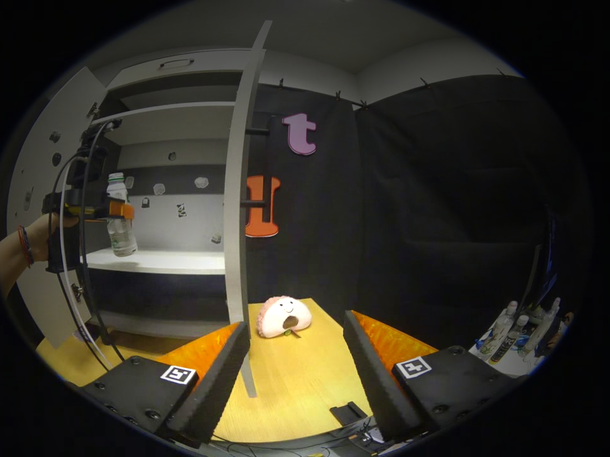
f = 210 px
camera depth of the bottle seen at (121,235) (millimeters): 305
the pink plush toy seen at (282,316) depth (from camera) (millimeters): 658
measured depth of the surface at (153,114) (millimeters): 367
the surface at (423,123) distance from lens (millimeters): 786
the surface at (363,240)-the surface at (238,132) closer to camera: surface at (238,132)
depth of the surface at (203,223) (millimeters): 662
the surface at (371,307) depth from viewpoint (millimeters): 1071
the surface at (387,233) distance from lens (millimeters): 1021
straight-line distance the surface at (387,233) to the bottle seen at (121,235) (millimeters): 1104
